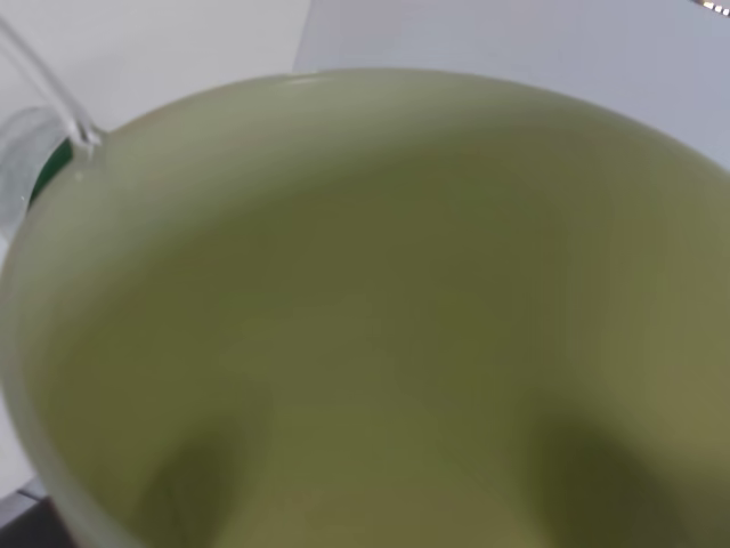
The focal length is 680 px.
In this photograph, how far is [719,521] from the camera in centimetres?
9.2

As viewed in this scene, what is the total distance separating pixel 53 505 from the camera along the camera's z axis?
0.085m
